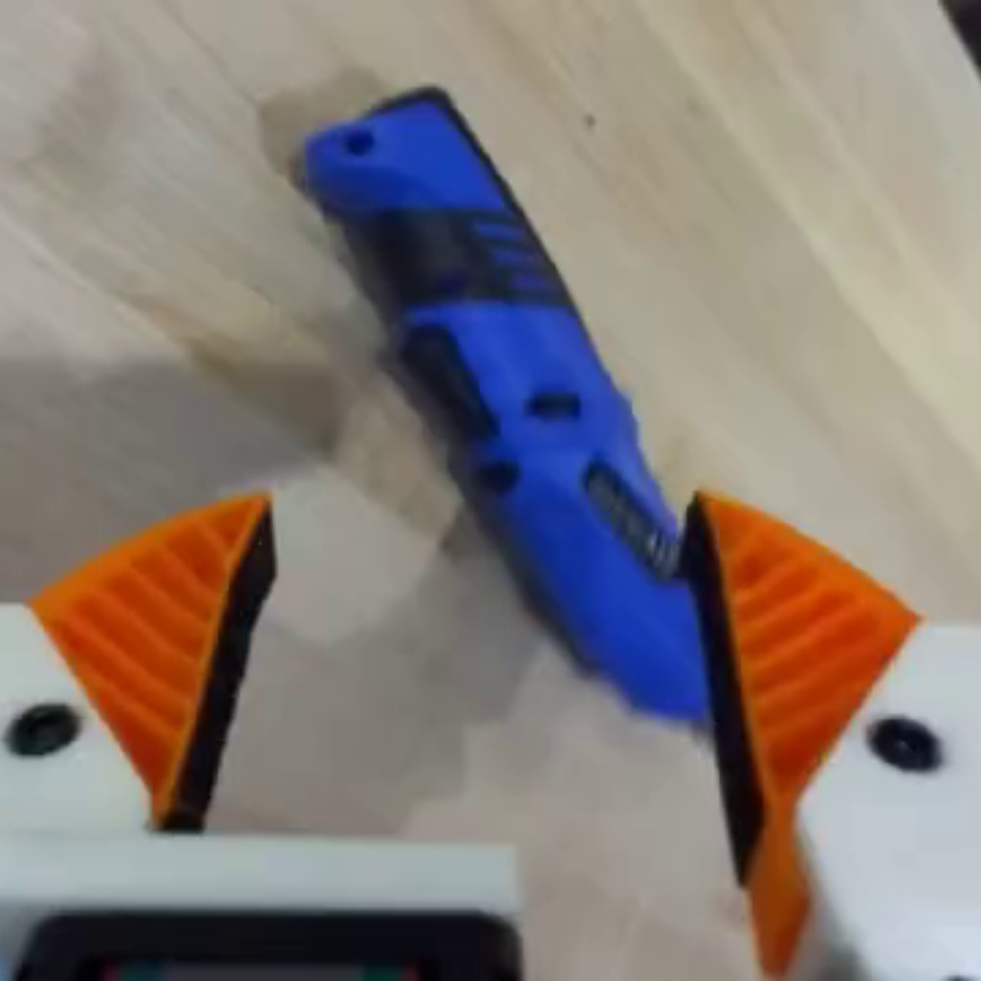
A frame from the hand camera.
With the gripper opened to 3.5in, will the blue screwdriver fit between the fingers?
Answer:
yep
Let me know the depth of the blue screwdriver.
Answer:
10.3in
